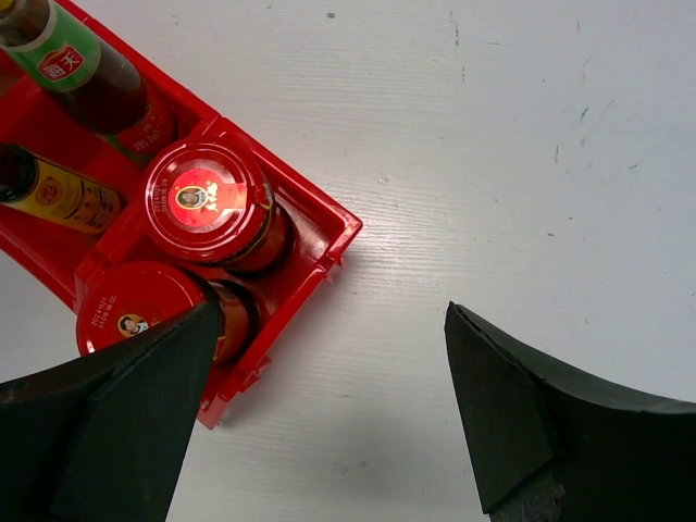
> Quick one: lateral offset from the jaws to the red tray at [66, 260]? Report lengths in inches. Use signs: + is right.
-8.4
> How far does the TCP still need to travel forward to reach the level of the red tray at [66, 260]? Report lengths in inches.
5.1
